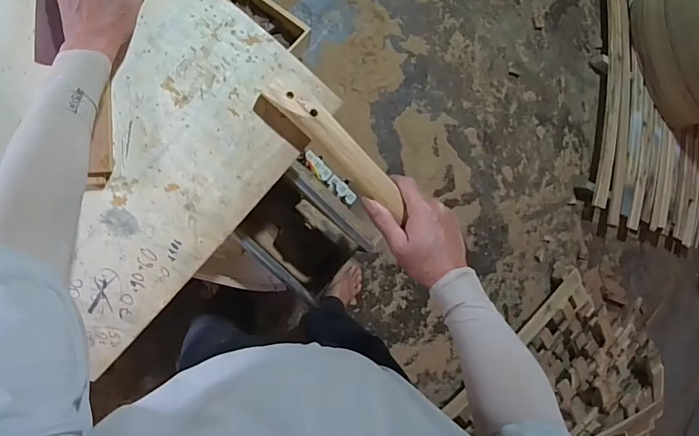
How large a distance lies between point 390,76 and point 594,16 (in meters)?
1.25

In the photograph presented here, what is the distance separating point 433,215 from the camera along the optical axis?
562 millimetres

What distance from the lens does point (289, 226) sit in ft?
2.67

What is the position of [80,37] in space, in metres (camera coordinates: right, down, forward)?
(-0.279, -0.198, 0.401)

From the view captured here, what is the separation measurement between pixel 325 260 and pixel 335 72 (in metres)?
0.87

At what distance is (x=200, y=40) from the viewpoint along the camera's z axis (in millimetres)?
513

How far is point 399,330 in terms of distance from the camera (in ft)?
5.46

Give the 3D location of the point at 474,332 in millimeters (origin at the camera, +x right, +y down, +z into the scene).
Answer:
(149, 128, 500)

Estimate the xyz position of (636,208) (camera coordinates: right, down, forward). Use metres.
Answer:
(1.389, -0.017, 1.853)

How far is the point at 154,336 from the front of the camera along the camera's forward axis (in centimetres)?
139.6

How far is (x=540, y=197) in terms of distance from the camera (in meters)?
1.81

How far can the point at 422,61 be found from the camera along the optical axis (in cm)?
160.8

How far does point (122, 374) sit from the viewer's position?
4.927 feet

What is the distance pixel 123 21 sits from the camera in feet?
1.43
